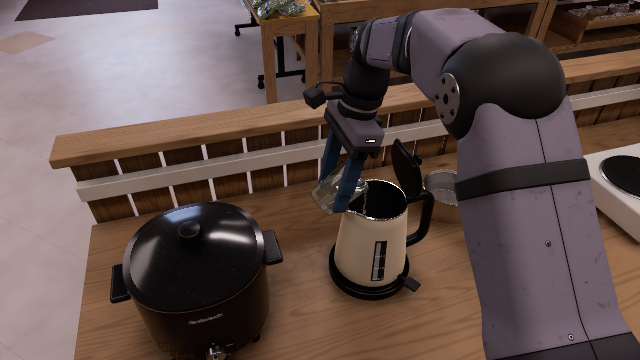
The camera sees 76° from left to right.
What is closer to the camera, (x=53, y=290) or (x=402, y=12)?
(x=53, y=290)

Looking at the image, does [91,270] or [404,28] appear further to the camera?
[91,270]

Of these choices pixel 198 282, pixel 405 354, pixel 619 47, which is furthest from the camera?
pixel 619 47

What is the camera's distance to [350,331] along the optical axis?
0.821 m

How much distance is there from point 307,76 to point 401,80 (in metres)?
0.936

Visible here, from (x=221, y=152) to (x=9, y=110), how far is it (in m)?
2.937

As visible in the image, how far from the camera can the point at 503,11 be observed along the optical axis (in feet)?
16.079

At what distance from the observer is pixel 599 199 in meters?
1.074

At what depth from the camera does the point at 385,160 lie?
1.227 m

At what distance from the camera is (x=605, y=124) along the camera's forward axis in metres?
1.419

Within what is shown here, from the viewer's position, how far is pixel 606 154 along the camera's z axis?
1.158 meters

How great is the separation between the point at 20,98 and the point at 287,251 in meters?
3.270

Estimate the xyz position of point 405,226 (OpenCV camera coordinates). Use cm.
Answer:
(16.9, 9.2, 81.6)

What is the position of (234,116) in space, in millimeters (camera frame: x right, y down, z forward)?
(-209, -155, 1009)

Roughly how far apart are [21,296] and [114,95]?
186.4cm

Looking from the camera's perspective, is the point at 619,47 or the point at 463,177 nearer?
the point at 463,177

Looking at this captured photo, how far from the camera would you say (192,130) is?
37.78 inches

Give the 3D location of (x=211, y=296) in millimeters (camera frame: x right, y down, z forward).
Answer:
(-172, 184, 652)

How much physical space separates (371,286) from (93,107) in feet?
9.825

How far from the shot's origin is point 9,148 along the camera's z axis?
2.705m

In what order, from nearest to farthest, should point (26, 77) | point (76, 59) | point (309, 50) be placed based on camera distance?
point (309, 50) → point (26, 77) → point (76, 59)

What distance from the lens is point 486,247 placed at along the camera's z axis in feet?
0.974

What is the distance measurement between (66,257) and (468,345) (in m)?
1.961
